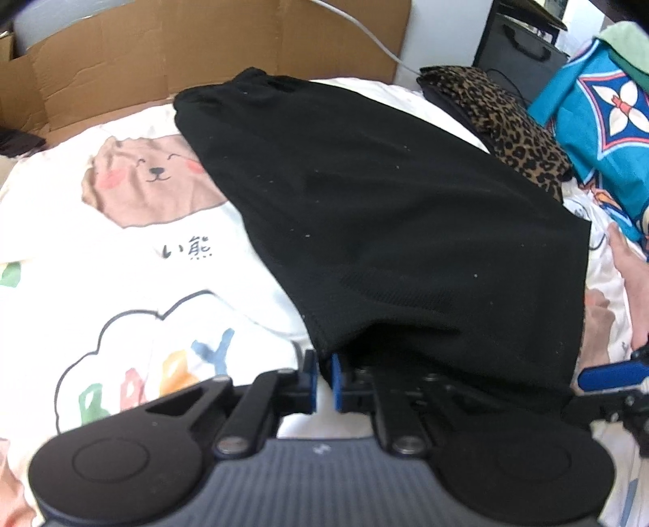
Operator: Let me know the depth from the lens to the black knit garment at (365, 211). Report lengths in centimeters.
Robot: 24.1
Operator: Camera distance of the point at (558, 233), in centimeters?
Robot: 26.8
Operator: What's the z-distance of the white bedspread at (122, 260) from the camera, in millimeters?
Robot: 202
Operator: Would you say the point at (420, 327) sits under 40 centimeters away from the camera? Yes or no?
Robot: Yes
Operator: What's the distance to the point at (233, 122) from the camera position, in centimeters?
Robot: 27.5
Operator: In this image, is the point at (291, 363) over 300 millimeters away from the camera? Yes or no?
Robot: No
